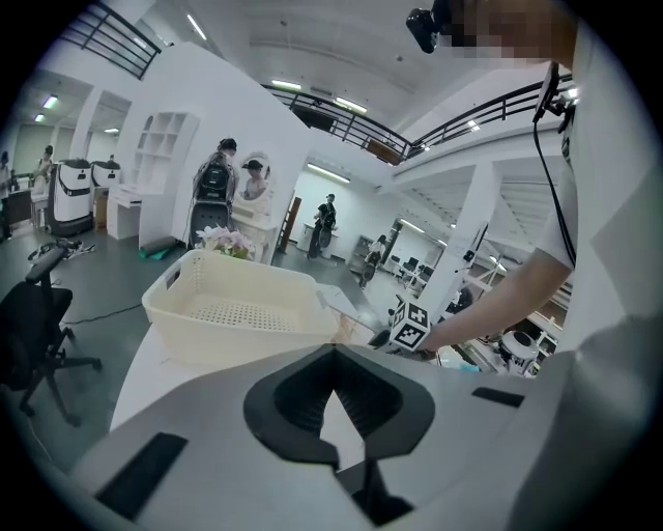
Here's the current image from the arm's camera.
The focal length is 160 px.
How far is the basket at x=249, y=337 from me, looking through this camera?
9.0 inches
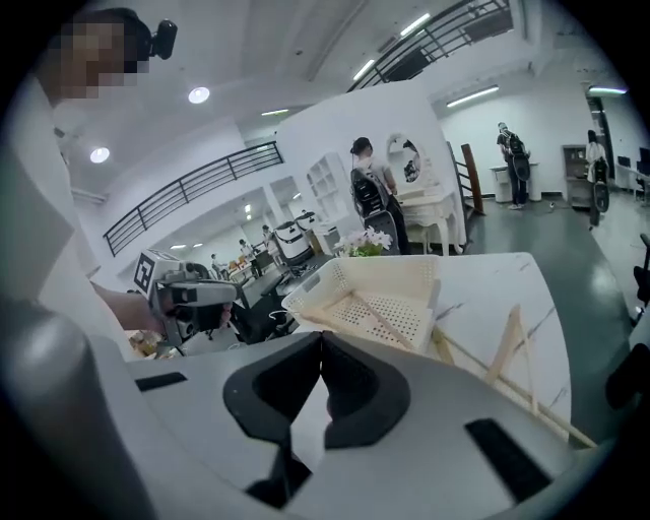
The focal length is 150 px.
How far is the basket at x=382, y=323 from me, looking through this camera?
14.8 inches
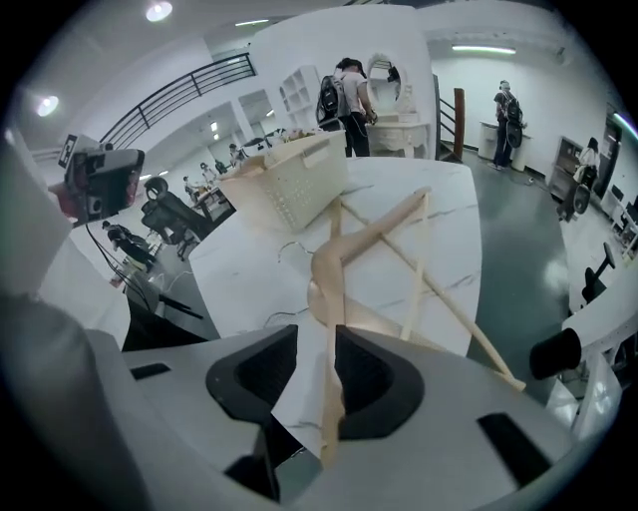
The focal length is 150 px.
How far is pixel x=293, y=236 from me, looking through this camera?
12.4 inches
